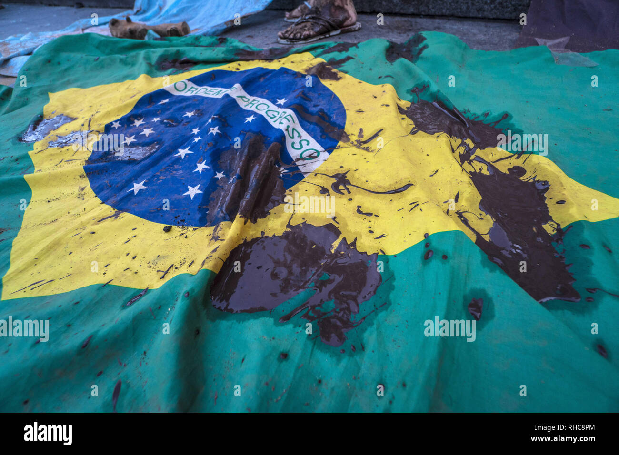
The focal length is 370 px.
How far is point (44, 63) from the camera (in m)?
0.914
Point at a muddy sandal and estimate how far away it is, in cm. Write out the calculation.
Position in the image: (324, 24)
Opposite edges: (277, 37), (360, 23)
Size in the image = sqrt((360 - 277)**2 + (37 - 23)**2) = 84 px
True size ~ 25.0 cm
Depth = focal length * true size / size in the image = 370 * 25.0 / 84 = 110.1 cm
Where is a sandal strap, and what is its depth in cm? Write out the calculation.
Position in the image: (318, 21)
Opposite edges: (299, 18), (338, 27)
Size in the image = sqrt((338 - 299)**2 + (27 - 18)**2) = 40 px
True size ~ 12.0 cm
Depth = focal length * true size / size in the image = 370 * 12.0 / 40 = 111.0 cm
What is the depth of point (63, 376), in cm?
43.3
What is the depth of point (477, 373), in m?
0.416
